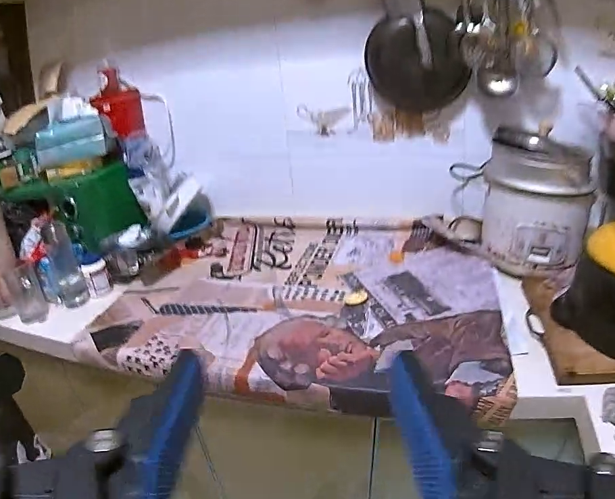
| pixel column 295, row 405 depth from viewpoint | 57.2cm |
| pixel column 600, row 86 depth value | 73.6cm |
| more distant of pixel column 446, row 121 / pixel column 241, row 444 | pixel column 446, row 121 |
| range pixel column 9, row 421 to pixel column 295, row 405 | 111.1cm |
